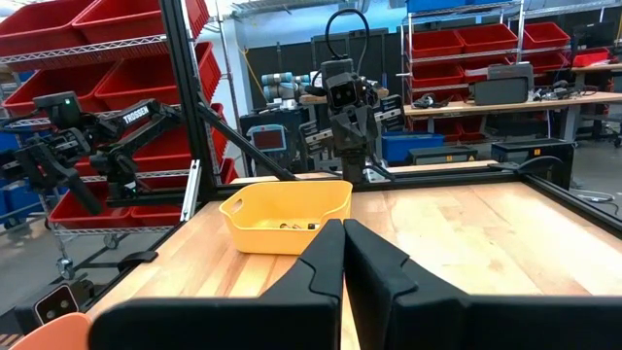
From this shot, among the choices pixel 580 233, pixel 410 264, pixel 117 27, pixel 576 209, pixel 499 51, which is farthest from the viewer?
pixel 499 51

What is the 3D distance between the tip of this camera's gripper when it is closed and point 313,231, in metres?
0.339

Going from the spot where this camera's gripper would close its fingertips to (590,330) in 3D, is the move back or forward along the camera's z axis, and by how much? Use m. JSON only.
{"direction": "back", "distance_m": 0.074}

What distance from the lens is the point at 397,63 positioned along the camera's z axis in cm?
357.2

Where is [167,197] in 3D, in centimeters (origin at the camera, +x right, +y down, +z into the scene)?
(-35.9, 5.7, 77.5)

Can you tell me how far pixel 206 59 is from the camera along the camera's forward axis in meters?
1.519

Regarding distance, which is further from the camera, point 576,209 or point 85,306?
point 576,209

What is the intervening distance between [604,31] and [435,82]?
1.928 metres

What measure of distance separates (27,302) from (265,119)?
2.489m

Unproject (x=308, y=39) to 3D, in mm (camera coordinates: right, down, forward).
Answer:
(-52, -1702, 3944)

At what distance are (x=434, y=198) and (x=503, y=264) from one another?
0.811ft

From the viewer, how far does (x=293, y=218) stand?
580 millimetres

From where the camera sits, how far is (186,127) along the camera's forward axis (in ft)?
2.376

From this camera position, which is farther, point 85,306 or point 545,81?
point 545,81

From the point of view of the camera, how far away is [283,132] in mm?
2669

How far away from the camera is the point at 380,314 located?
0.215 ft

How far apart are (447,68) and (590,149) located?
1923 millimetres

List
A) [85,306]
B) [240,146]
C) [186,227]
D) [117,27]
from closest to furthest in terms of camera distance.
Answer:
[85,306]
[186,227]
[240,146]
[117,27]

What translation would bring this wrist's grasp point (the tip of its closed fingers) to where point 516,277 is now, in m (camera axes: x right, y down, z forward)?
(0.239, 0.107, 0.271)

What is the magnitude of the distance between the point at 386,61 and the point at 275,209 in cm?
341.8

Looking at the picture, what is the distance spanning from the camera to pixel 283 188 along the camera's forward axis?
56.9cm

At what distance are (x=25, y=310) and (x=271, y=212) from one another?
35.2cm

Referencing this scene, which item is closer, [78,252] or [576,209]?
[576,209]

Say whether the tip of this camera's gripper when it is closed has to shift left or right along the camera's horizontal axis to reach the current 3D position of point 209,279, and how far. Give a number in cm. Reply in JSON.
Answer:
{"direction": "left", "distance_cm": 15.7}

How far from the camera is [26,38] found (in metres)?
1.315

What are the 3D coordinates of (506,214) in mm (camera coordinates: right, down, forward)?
(339, 69, 544)

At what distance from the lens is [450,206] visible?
0.599 metres
